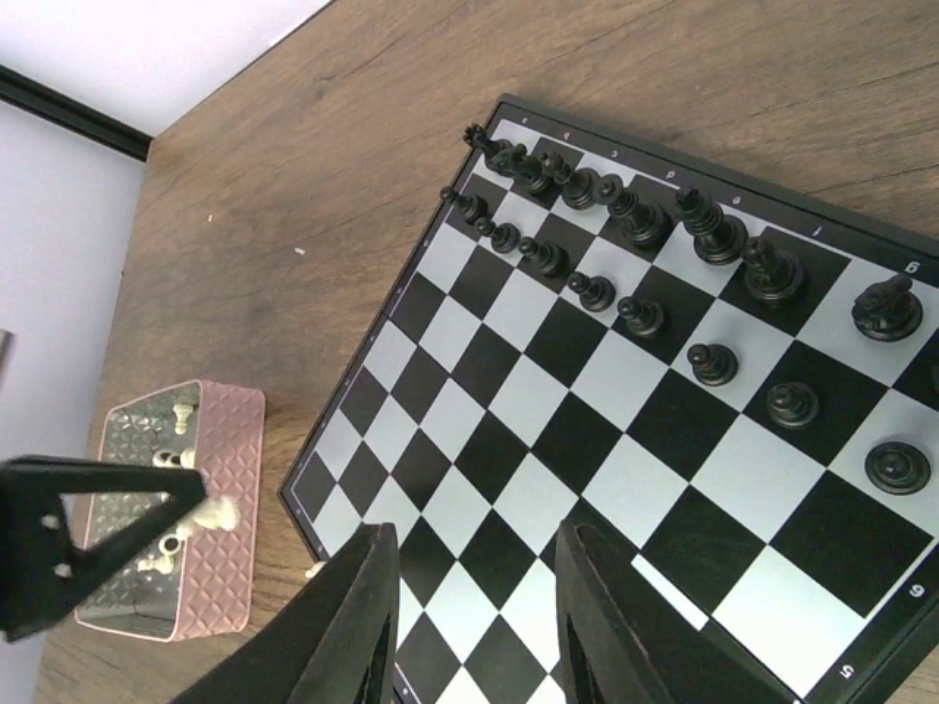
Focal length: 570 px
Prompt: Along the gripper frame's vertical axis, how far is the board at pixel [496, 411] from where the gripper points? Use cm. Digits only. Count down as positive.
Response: 6.9

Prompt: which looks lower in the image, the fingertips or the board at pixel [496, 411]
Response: the fingertips

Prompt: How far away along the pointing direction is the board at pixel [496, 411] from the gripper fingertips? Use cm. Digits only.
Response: 16.3

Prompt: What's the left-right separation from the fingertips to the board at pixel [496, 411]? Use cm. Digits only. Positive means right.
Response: 1.0

